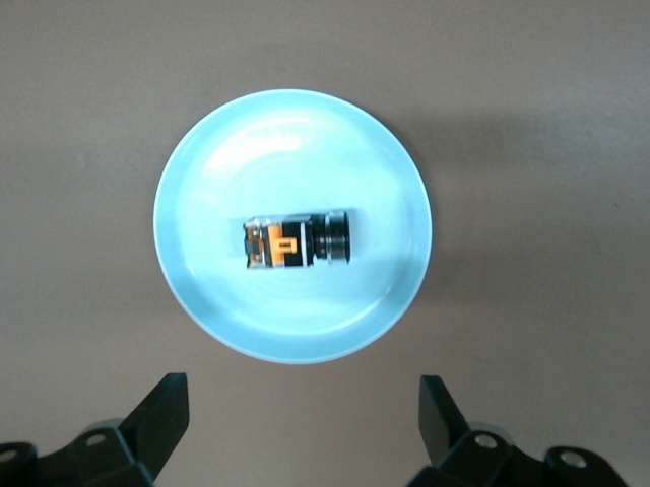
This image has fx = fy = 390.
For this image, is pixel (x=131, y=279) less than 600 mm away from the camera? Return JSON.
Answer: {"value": true}
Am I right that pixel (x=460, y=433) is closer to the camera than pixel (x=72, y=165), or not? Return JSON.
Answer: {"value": true}
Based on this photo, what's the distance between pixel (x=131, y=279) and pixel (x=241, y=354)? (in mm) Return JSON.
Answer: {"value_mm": 101}
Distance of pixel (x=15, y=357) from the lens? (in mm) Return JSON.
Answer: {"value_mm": 318}
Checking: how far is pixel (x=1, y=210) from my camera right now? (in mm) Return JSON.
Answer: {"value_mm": 288}
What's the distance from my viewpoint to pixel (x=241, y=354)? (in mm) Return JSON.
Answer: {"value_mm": 306}
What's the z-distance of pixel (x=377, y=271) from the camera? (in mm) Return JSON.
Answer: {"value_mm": 278}
